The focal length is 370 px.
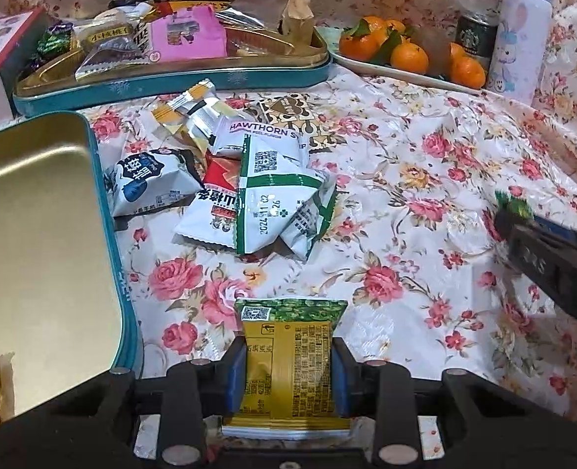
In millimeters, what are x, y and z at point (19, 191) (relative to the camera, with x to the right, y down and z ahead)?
(-190, -34, 209)

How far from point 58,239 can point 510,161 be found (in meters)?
0.37

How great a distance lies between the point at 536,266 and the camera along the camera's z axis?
14.4 cm

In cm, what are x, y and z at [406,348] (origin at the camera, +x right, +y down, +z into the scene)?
(6.0, 5.7, 17.4)

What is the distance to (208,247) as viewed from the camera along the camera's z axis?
0.656ft

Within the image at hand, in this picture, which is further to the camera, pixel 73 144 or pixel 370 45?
pixel 370 45

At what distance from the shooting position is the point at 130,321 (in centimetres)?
13.9

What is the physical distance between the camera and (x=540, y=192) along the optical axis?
0.859 feet

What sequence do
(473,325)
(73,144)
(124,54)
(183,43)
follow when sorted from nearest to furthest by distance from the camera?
1. (473,325)
2. (73,144)
3. (124,54)
4. (183,43)

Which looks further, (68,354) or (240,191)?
(240,191)

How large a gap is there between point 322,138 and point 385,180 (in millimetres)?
54

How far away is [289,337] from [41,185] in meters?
0.20

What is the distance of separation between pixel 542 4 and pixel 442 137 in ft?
0.81

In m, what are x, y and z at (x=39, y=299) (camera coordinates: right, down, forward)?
(-0.136, 0.033, 0.166)

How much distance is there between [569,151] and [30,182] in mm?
493

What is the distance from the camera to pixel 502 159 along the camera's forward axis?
0.30 metres

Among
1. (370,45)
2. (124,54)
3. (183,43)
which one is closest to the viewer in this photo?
(124,54)

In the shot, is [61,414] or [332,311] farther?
[332,311]

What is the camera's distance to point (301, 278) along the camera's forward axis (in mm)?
194

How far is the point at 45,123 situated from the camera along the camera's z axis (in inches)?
8.48

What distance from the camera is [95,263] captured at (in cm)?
18.4

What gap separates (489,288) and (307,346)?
5.19 inches

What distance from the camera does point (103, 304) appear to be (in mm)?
170
